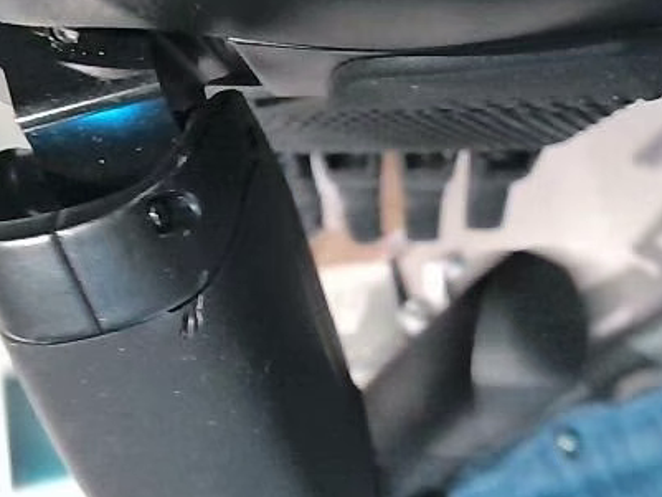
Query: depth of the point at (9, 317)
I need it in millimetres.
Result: 71
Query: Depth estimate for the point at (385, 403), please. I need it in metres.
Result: 0.230
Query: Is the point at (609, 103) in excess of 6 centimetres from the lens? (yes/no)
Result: Yes
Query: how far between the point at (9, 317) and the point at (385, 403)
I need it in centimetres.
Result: 18.5
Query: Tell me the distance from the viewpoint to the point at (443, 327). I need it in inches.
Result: 8.7
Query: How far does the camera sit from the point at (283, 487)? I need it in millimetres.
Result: 86
